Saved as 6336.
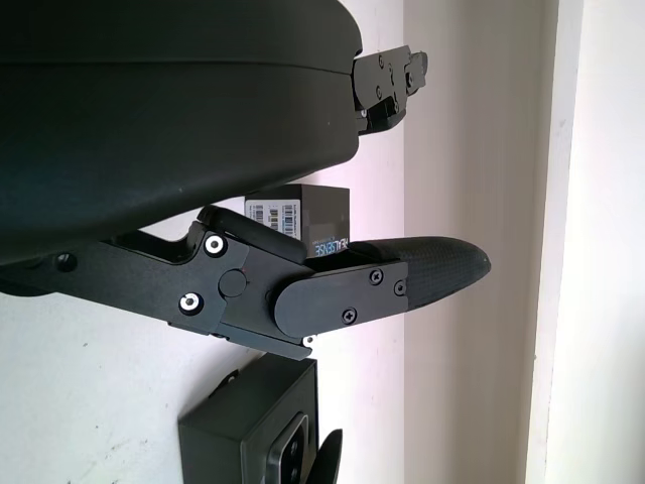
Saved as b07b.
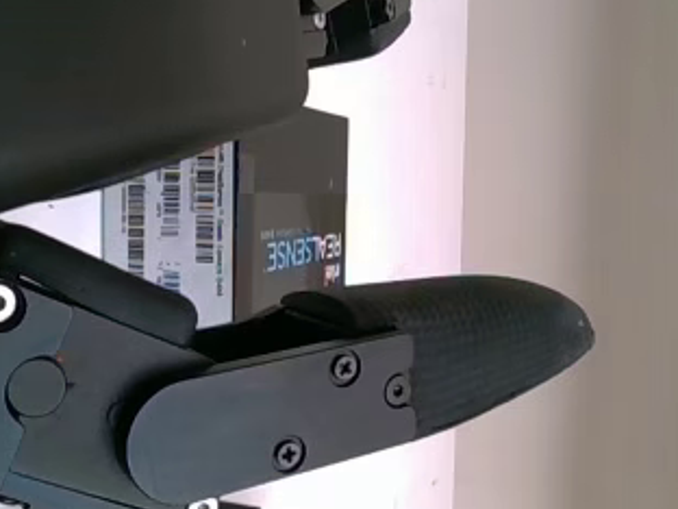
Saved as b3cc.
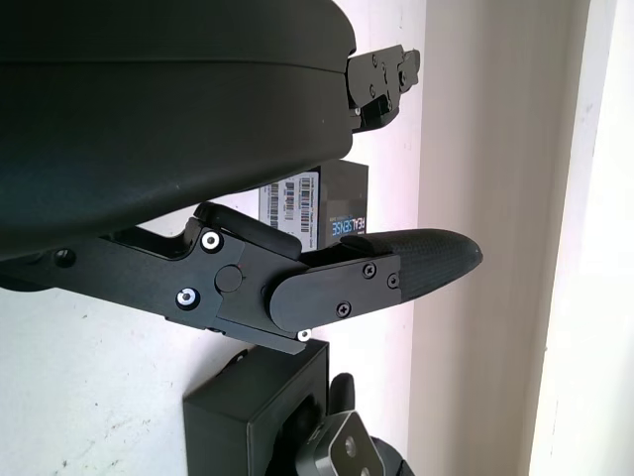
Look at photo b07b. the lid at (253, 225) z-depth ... 13.7 centimeters
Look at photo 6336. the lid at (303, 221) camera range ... 14.8 centimeters
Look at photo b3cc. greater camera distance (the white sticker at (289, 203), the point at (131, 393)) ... the white sticker at (289, 203)
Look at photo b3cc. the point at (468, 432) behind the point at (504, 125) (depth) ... 6.2 centimeters
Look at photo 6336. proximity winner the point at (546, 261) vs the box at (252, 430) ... the box at (252, 430)
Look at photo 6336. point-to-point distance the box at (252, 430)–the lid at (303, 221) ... 7.3 centimeters
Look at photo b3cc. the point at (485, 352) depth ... 34.8 centimeters
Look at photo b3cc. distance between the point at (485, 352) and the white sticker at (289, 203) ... 28.8 centimeters
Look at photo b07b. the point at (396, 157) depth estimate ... 27.9 centimeters
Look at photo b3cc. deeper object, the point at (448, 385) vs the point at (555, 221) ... the point at (448, 385)
